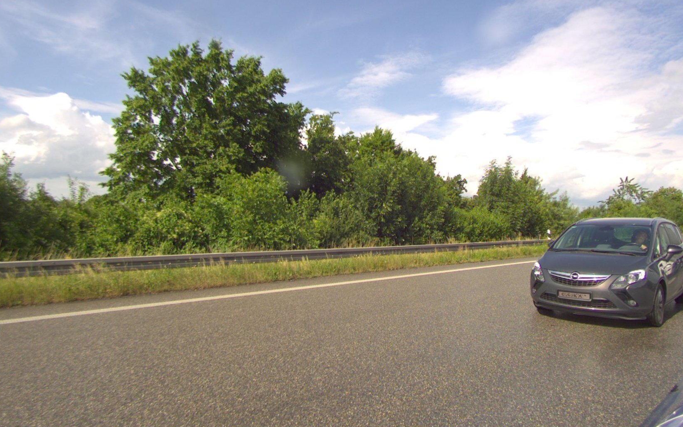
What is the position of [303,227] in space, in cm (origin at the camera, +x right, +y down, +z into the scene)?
(-152, 53, 1633)

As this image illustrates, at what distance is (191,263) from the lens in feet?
33.4

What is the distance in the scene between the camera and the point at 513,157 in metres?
28.9

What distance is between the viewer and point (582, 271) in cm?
626

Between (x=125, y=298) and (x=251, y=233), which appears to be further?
(x=251, y=233)

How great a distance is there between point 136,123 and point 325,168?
9505mm

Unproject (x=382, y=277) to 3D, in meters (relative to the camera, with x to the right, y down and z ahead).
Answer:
(1.15, 1.74, 11.70)

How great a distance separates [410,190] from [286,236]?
1020 centimetres

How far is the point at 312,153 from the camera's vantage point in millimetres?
23374

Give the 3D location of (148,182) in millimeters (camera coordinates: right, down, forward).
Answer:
(-9360, -1457, 19961)

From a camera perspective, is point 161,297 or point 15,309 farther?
point 161,297

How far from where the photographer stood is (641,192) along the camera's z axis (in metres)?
62.4

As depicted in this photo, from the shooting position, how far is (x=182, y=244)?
13.4 meters

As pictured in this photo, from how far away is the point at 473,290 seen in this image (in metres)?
9.36

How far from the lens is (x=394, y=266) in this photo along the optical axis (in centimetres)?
1417

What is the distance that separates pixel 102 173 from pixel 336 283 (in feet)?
51.6

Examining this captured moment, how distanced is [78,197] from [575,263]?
1402 cm

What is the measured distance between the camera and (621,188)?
2438 inches

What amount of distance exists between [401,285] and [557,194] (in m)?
28.2

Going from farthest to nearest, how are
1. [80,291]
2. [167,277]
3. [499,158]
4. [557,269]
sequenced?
[499,158] > [167,277] > [80,291] > [557,269]

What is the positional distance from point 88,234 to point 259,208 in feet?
18.3

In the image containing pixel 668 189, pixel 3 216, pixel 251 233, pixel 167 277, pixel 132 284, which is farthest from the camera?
pixel 668 189

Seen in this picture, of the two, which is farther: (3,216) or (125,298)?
(3,216)
